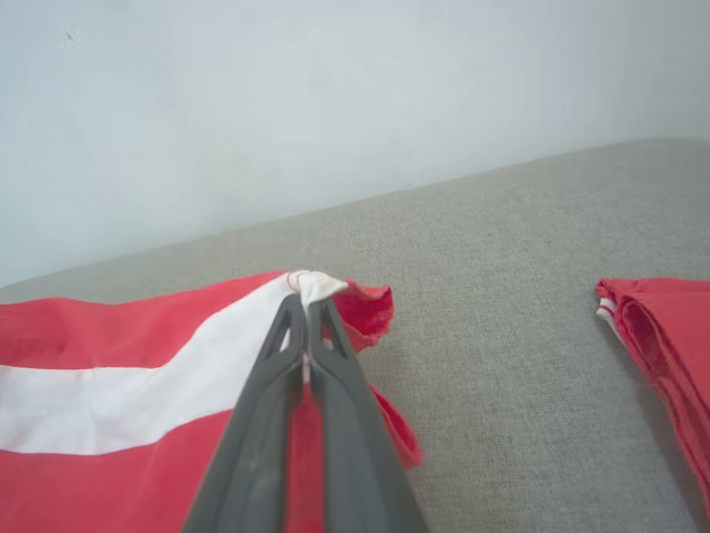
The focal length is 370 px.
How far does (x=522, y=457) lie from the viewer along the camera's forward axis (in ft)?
0.616

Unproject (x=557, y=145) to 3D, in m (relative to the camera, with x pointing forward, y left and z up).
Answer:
(0.540, -0.280, 0.167)

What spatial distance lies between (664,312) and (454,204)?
0.691 feet

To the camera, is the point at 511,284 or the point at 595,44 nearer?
the point at 511,284

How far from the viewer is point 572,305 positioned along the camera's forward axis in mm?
250

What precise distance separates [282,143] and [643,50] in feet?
1.514

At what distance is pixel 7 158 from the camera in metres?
0.527

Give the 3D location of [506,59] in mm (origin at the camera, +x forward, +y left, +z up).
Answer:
(475, -184, 252)

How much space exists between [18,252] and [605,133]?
100.9 centimetres

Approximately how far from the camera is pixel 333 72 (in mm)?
479

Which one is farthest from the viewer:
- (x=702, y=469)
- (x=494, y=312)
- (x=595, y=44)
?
(x=595, y=44)

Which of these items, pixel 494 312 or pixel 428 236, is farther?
pixel 428 236

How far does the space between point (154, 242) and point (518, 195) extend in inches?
22.89

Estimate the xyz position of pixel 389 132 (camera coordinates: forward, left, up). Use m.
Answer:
(0.526, -0.047, 0.186)

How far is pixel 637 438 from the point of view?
185mm

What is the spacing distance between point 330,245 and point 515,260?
0.539ft

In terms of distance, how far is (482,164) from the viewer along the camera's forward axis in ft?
1.827

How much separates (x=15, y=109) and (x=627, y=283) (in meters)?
0.744

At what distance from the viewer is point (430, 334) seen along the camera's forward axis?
0.830 feet

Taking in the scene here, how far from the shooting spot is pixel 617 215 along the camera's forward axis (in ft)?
1.023

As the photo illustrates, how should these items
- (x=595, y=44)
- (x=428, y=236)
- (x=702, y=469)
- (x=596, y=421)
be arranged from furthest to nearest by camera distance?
1. (x=595, y=44)
2. (x=428, y=236)
3. (x=596, y=421)
4. (x=702, y=469)

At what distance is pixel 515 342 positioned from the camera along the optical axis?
0.236m

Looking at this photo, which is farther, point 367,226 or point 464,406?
point 367,226
